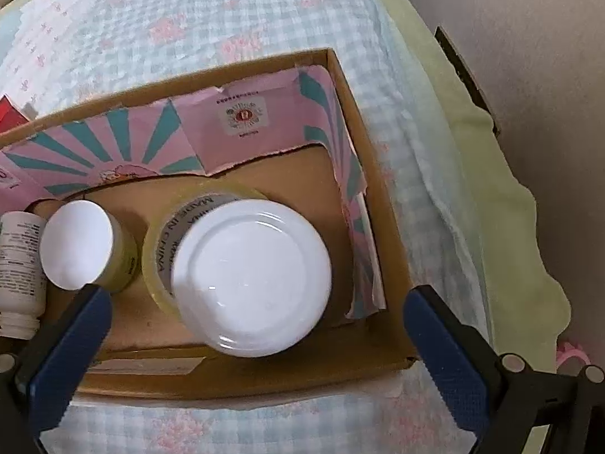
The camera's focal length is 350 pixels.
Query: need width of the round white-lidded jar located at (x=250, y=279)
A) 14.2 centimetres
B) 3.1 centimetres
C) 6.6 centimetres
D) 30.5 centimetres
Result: C
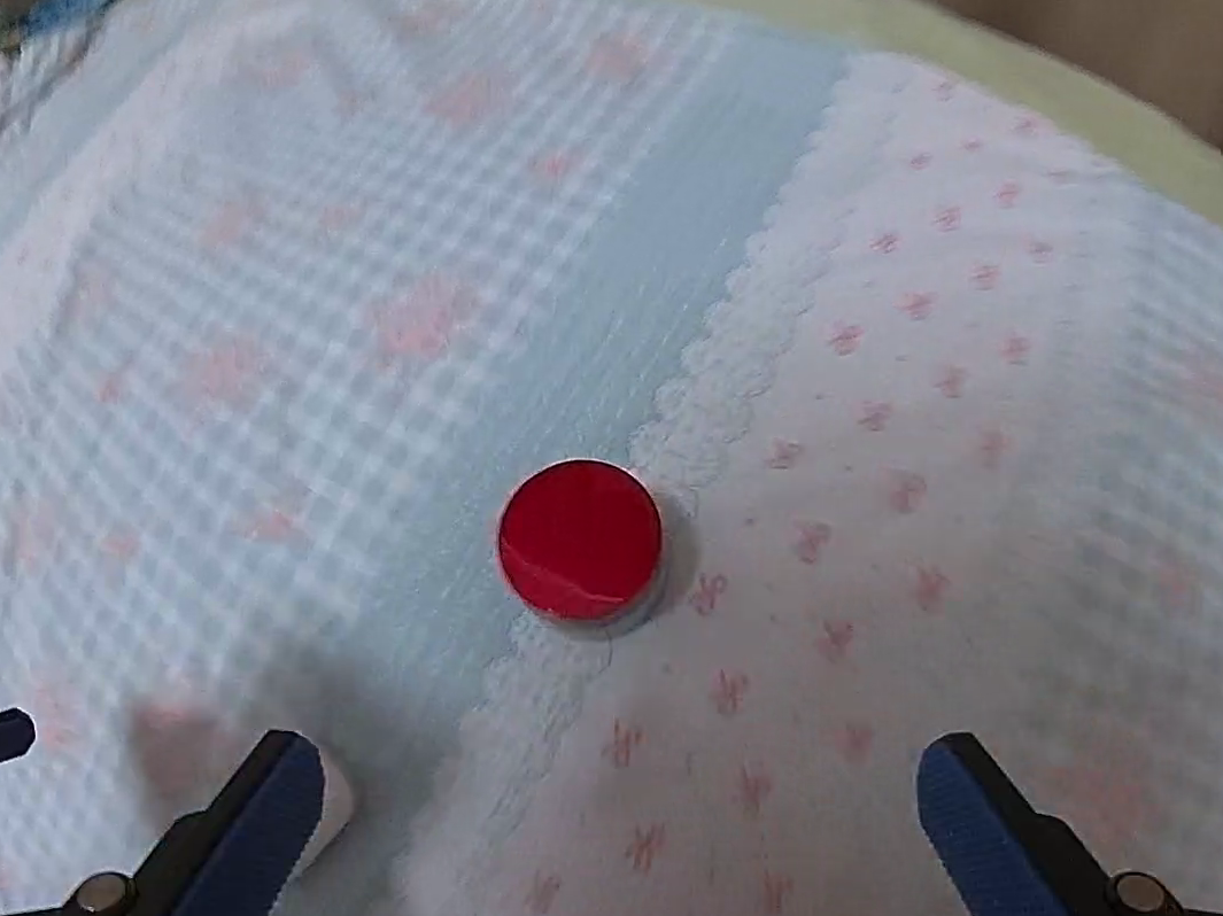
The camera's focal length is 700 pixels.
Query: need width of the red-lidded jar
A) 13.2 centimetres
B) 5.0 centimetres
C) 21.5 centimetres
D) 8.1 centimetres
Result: B
